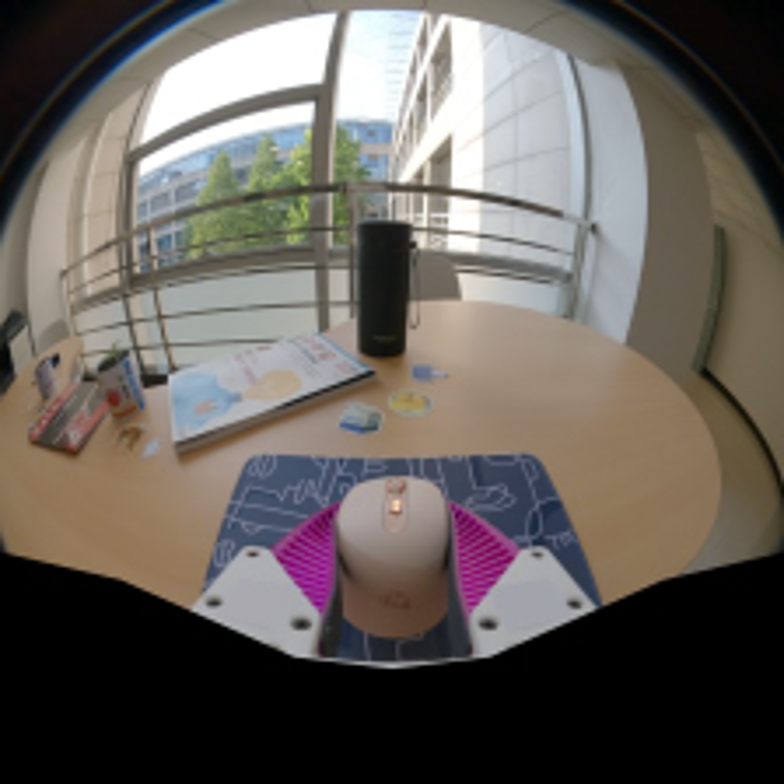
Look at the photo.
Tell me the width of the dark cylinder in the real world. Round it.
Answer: 3 inches
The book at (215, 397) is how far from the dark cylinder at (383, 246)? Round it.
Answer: 12 inches
